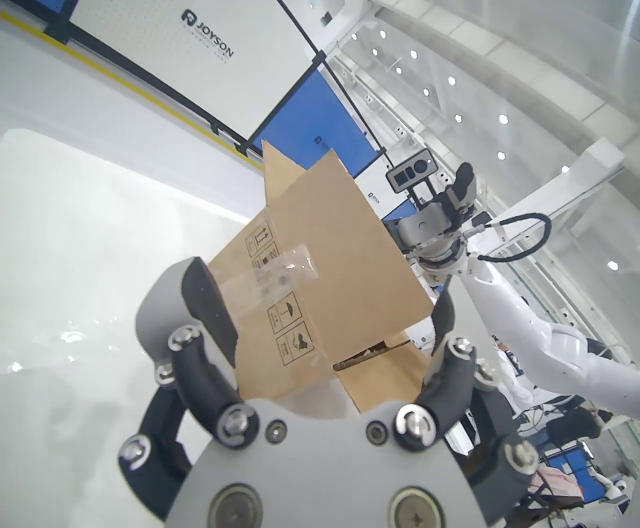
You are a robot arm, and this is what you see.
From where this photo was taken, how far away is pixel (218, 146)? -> 2.08 m
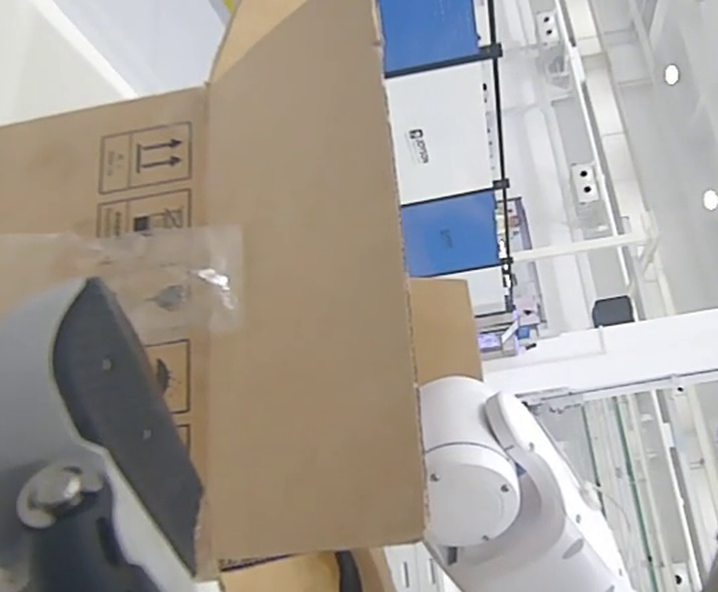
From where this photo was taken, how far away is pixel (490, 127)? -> 3.62 m
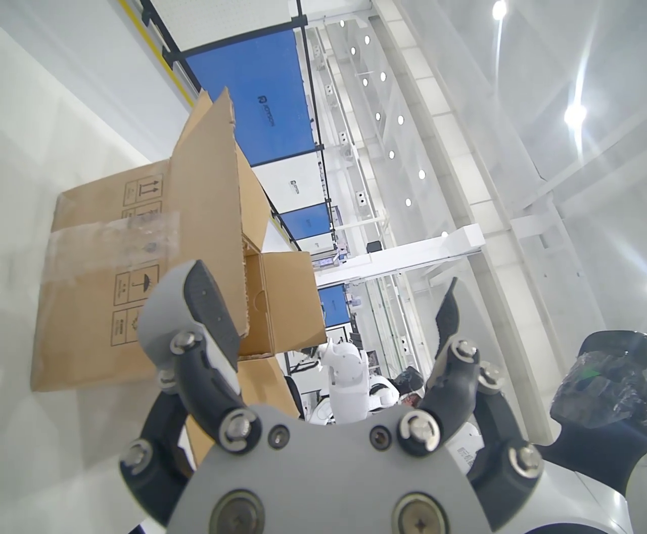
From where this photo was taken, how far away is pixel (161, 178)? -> 0.27 m
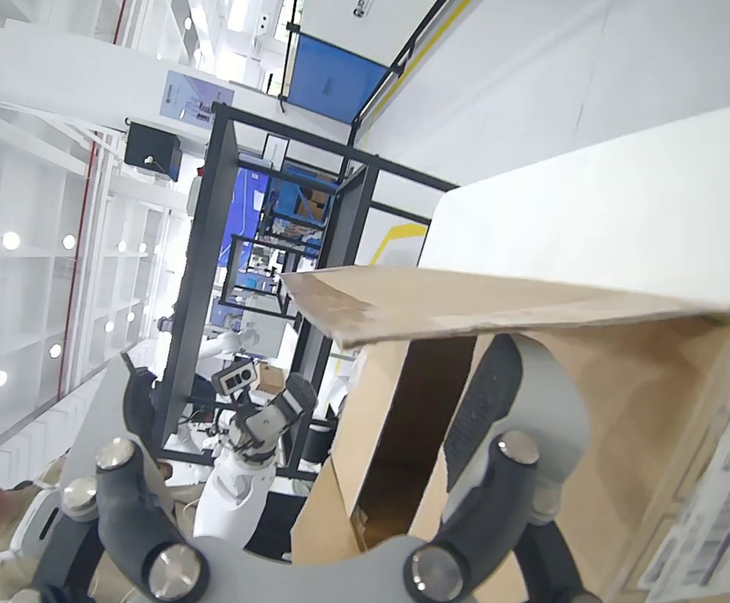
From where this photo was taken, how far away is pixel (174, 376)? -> 0.71 m
